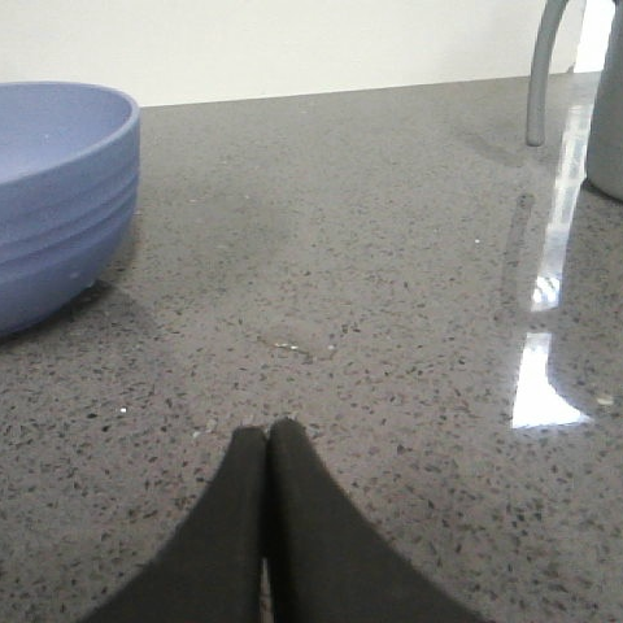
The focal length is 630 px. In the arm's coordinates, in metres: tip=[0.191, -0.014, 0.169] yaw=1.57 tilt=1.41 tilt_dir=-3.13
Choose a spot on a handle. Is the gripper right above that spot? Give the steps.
Handle: at (540, 81)
Spot straight below the gripper: below the picture
Offset right in the picture ≈ 0.143 m
Offset up in the picture ≈ 0.251 m
Picture right, in the arm's axes = (cos(yaw), sin(yaw)) = (cos(1.57), sin(1.57)) = (0.001, 1.000)
Picture up, in the arm's axes = (-sin(yaw), cos(yaw)) = (-1.000, 0.001)
Move = offset right × picture right + offset up × picture up = 0.143 × (0.001, 1.000) + 0.251 × (-1.000, 0.001) = (-0.251, 0.143) m
Goal = tip + move = (0.191, -0.014) + (-0.251, 0.143) = (-0.060, 0.129) m
Length of the move = √((-0.251)² + 0.143²) = 0.289 m
Lined up (within 0.02 m)? 0.289 ≥ 0.02, so no
